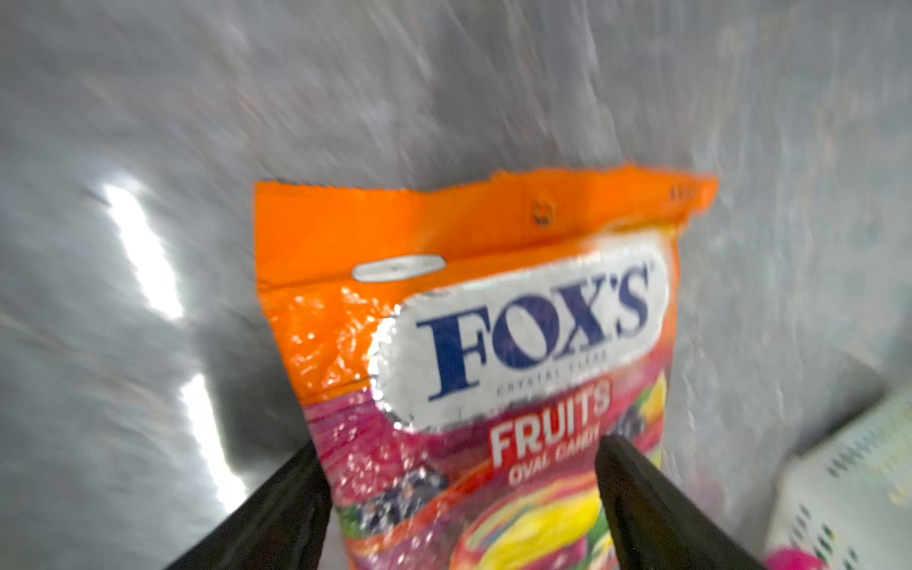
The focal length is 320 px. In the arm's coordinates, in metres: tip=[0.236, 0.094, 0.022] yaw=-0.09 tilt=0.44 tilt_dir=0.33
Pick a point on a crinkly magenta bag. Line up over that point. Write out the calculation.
Crinkly magenta bag: at (470, 313)
Where the gripper would land: (461, 456)
Error right in the image ≈ 0.001 m
Error up in the image ≈ 0.044 m
Image right, in the arm's axes = (cos(yaw), sin(yaw)) = (cos(-0.09), sin(-0.09)) = (0.996, -0.090)
Image up, in the arm's axes = (-sin(yaw), cos(yaw)) = (0.090, 0.996)
Move = error right * image right + error up * image up = 0.001 * (0.996, -0.090) + 0.044 * (0.090, 0.996) = (0.005, 0.044) m
New position = tip + move = (0.236, 0.094) + (0.005, 0.044) = (0.241, 0.138) m
Length of the move = sqrt(0.005^2 + 0.044^2) = 0.044 m
Lined up before moving (within 0.02 m)? 0.044 >= 0.02, so no
